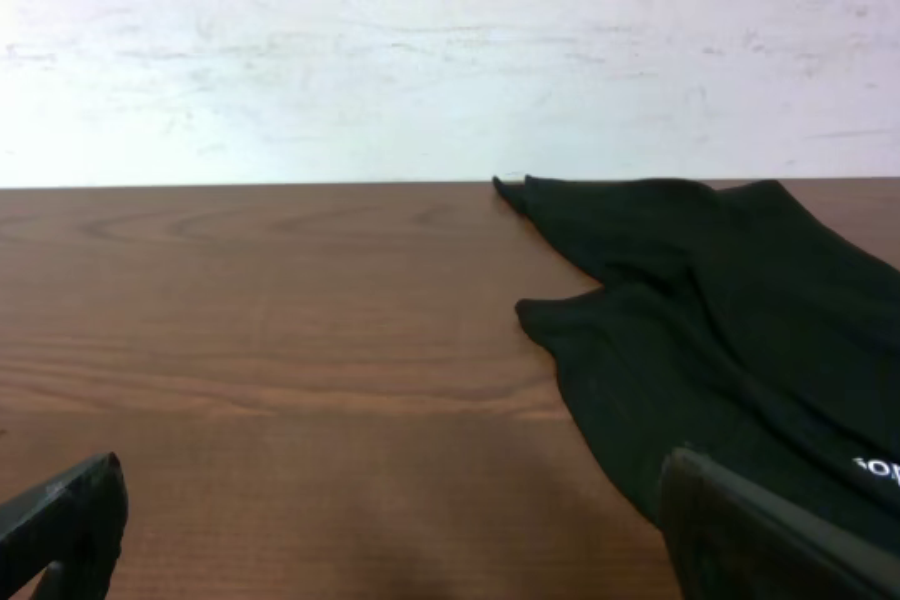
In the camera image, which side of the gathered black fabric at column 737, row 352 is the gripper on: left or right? Left.
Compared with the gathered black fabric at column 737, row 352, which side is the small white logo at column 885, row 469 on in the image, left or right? Right.
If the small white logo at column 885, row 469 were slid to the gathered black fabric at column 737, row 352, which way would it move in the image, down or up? Up.
